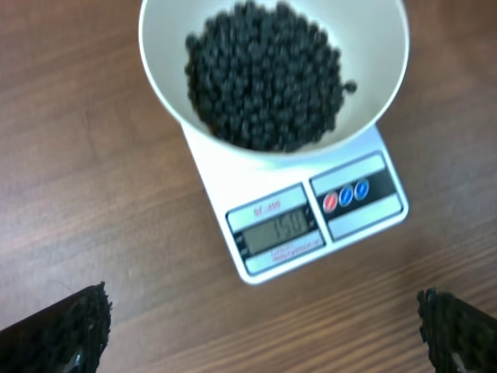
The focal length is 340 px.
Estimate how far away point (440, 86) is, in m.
0.323
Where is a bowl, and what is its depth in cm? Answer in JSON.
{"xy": [366, 24], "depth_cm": 24.6}
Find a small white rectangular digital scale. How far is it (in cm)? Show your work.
Position in the image: (298, 207)
Edge pixels: (213, 208), (382, 140)
Apparent size = sqrt((382 - 213)^2 + (208 - 140)^2) = 182 px
True size ≈ 15.2 cm
Depth = focal length * true size / apparent size = 340 * 15.2 / 182 = 28.4 cm
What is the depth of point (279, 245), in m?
0.270
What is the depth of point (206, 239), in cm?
28.4
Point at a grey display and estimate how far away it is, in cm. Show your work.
Position in the image: (287, 227)
Edge pixels: (247, 243), (305, 219)
Apparent size = sqrt((305 - 247)^2 + (243 - 219)^2) = 63 px
True size ≈ 5.1 cm
Depth = focal length * true size / apparent size = 340 * 5.1 / 63 = 27.5 cm
